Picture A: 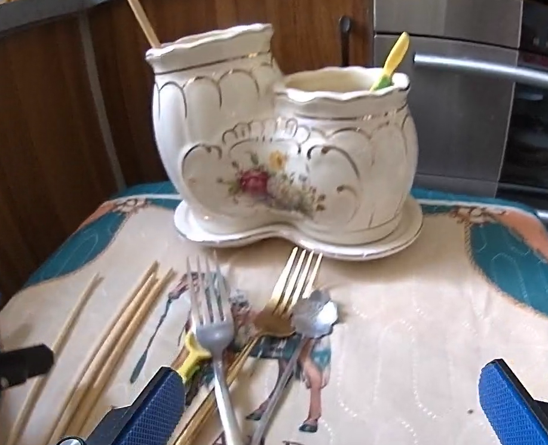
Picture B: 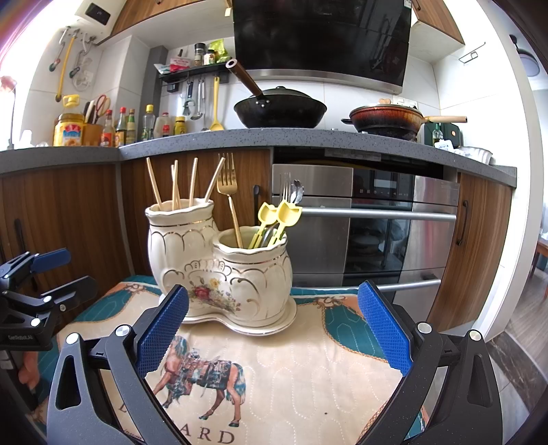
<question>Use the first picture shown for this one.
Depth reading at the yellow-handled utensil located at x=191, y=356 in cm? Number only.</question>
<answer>18.7</answer>
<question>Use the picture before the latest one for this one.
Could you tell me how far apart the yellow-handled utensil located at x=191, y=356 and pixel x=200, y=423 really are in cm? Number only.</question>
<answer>4.0</answer>
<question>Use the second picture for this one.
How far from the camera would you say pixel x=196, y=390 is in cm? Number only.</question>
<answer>14.3</answer>
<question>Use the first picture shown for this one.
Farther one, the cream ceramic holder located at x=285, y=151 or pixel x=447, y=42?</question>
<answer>pixel x=447, y=42</answer>
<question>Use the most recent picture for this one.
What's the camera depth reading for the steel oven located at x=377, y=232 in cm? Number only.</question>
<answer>52.0</answer>
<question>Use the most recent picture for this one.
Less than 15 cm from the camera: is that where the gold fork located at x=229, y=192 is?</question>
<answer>No.</answer>
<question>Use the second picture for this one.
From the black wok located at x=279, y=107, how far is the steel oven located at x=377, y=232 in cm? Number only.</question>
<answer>49.1</answer>
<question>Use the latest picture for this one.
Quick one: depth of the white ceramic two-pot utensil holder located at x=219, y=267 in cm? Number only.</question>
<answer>20.4</answer>
